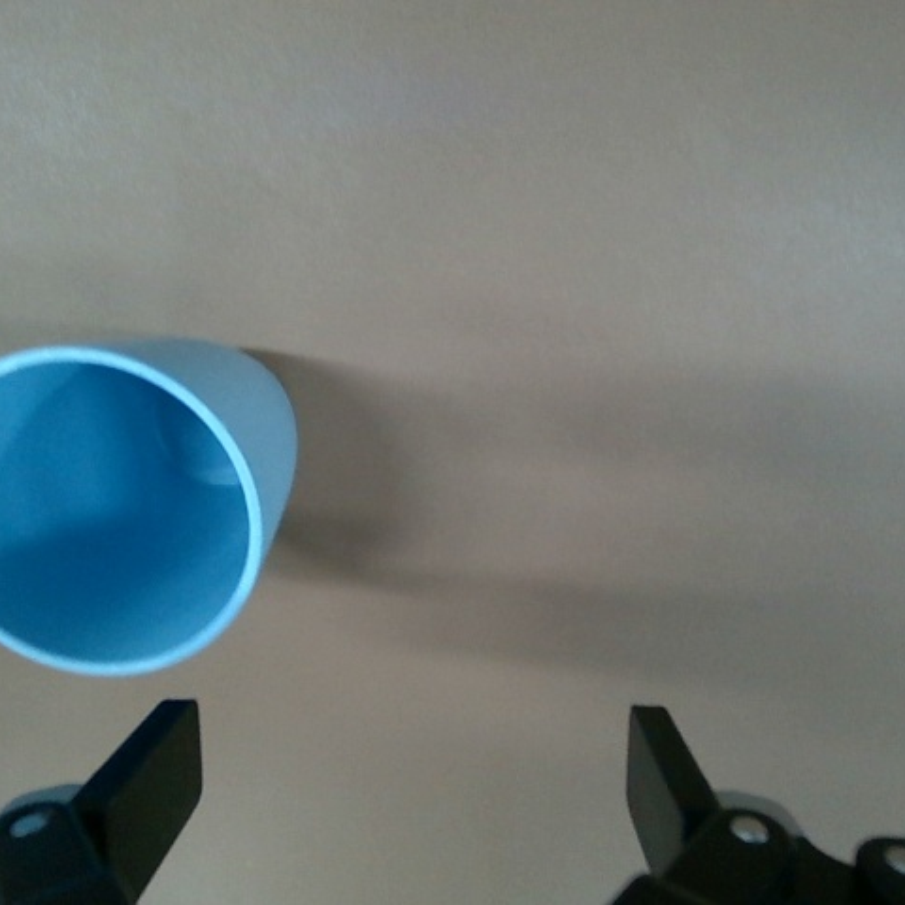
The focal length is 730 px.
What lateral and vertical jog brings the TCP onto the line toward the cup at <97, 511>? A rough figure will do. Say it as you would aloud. Left eleven centimetres, then up three centimetres.
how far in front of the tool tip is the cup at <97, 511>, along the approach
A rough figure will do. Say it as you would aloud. Seven centimetres.
